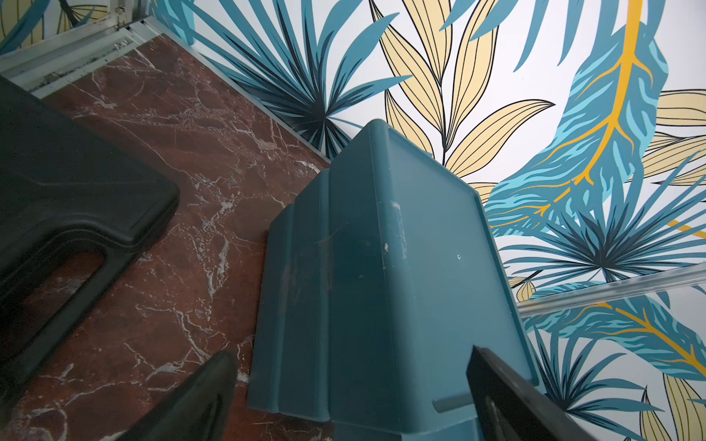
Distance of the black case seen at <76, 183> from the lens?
0.192 meters
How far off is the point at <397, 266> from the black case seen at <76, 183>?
0.251 meters
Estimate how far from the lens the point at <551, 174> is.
0.498 meters
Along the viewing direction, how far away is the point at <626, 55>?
0.348 meters
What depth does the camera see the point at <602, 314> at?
0.713 meters
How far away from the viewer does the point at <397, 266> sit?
0.152 meters
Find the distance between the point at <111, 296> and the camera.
0.226 meters
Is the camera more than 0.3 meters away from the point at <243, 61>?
Yes
